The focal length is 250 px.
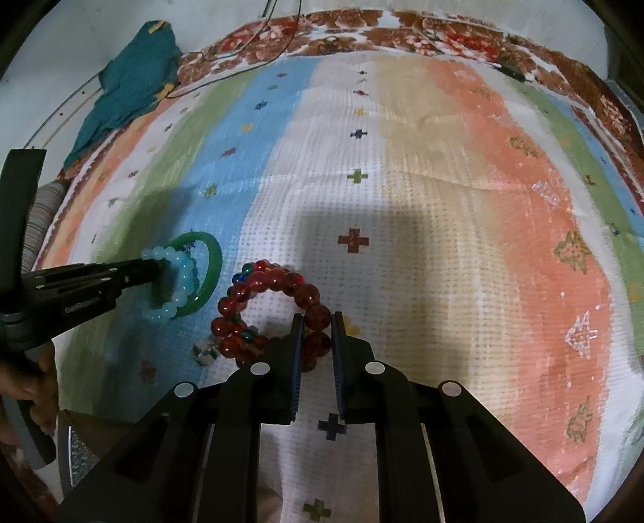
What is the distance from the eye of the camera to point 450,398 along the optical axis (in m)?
0.061

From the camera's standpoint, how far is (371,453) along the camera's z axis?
0.100 m

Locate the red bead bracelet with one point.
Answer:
[274,306]

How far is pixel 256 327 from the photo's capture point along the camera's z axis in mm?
147

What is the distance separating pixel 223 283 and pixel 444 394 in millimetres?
151

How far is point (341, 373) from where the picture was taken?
8.0 cm

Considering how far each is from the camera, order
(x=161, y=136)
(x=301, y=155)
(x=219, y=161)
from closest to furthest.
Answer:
(x=301, y=155) < (x=219, y=161) < (x=161, y=136)

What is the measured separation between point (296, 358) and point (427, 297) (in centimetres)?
9.0

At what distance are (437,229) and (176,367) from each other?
205 mm

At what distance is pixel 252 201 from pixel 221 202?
0.111 ft

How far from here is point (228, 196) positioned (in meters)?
0.207

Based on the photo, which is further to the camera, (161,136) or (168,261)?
(161,136)

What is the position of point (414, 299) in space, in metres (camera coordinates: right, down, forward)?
(0.055, 0.021, 0.138)

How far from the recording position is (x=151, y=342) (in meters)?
0.153

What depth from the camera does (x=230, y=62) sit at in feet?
1.525

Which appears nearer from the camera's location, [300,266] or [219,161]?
[300,266]

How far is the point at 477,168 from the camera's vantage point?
175mm

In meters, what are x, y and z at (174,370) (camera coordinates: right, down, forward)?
(-0.104, 0.076, 0.141)
